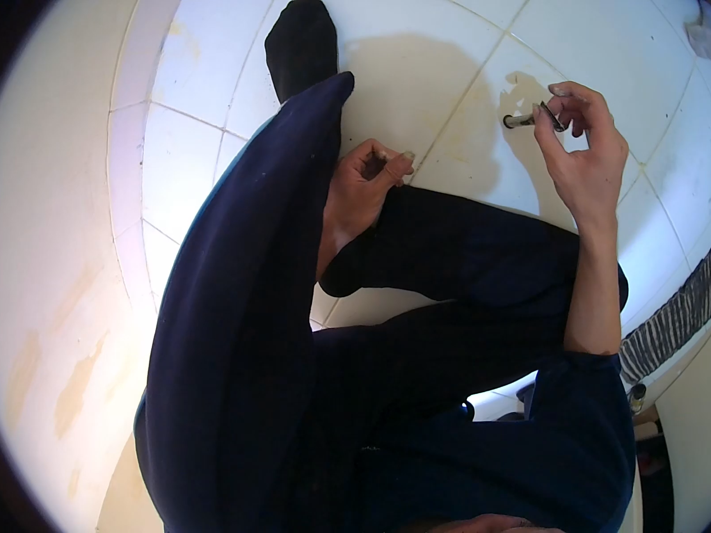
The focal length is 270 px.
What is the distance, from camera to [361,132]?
322mm

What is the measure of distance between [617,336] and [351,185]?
0.37 meters

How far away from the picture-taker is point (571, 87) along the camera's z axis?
126mm

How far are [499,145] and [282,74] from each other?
287 millimetres

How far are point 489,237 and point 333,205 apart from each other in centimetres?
20.6

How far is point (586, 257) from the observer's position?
0.20 meters

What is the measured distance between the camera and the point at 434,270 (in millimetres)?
358

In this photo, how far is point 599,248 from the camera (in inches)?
6.89

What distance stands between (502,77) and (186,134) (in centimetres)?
49.1

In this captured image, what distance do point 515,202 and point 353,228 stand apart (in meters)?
0.23

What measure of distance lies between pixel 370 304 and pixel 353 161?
28.9cm

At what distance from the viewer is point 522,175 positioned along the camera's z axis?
29.6 cm

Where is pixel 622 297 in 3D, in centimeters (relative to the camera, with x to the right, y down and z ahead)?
(39.7, 5.0, 25.7)

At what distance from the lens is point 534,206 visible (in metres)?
0.32

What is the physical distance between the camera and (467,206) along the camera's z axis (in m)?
0.34

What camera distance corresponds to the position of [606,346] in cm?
21.1

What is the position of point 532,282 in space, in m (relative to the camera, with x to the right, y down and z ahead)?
(0.236, 0.023, 0.310)

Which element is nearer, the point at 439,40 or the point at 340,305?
the point at 439,40

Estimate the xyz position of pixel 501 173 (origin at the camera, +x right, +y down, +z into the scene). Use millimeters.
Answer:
(188, -122, 302)
